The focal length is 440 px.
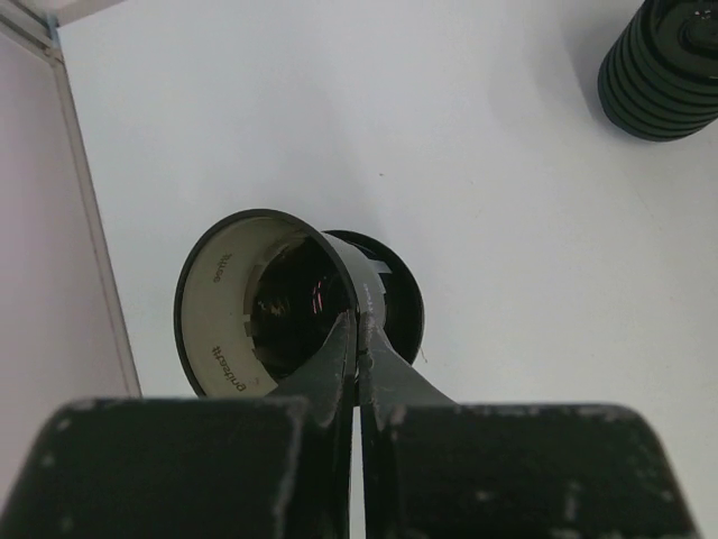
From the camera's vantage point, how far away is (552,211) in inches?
13.55

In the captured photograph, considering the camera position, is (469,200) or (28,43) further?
(28,43)

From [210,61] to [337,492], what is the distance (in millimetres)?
424

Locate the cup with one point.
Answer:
(220, 309)

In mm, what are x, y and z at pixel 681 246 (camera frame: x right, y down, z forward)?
(242, -20, 330)

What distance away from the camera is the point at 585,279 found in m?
0.338

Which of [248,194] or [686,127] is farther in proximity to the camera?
[248,194]

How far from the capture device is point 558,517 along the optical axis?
0.029 metres

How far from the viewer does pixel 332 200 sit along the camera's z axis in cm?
36.8

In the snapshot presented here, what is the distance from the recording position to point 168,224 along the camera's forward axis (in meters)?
0.387

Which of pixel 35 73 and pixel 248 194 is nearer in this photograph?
pixel 248 194

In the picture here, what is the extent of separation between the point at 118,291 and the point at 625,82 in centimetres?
43.4

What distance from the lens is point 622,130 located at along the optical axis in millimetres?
342

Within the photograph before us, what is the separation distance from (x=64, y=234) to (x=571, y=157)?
0.443 metres

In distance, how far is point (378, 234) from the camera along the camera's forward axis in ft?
1.183

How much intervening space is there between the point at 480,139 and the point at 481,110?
0.081ft

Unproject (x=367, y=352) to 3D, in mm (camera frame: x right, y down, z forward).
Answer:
(1, 19, 107)

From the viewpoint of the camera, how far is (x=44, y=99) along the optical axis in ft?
1.376
